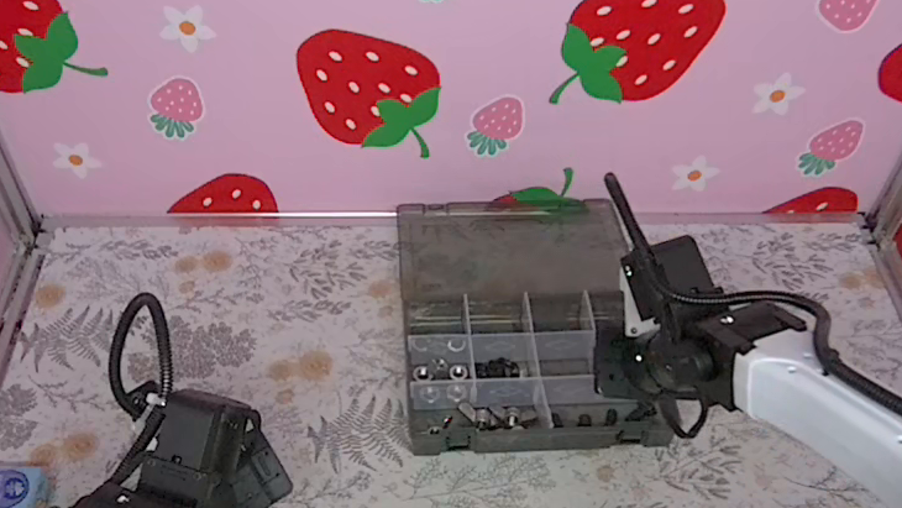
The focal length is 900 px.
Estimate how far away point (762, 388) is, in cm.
63.9
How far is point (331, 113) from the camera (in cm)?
114.5
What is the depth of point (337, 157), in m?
1.185
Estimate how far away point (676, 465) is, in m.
1.003
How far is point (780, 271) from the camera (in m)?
1.184
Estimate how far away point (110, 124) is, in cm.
114.8
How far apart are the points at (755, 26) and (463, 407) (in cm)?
56.0
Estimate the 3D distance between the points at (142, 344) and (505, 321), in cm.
45.0
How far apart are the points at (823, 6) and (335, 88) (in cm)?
57.7
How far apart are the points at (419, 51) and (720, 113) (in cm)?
39.8
